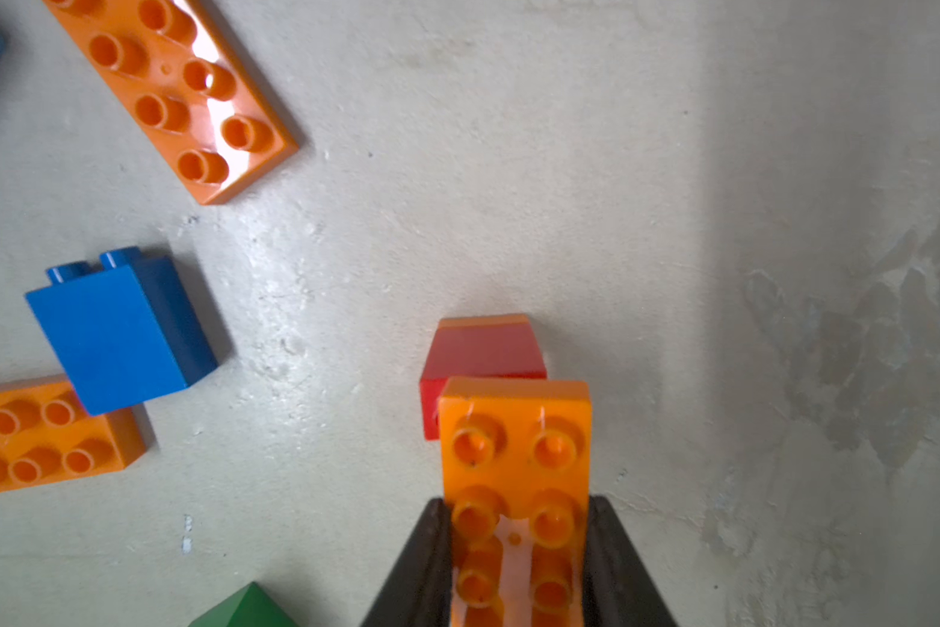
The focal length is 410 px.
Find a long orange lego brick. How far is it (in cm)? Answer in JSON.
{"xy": [516, 470], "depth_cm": 8.8}
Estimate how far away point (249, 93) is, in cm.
11.7
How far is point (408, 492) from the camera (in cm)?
16.0
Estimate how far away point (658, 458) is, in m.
0.168
